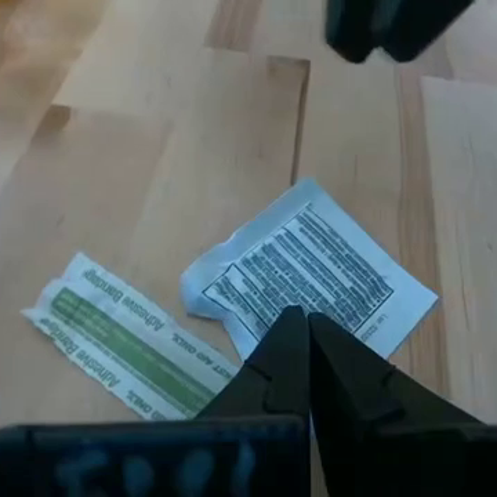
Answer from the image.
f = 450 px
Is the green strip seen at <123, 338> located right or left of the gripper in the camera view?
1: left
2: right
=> 1
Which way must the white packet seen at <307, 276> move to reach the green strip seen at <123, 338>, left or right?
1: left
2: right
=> 1
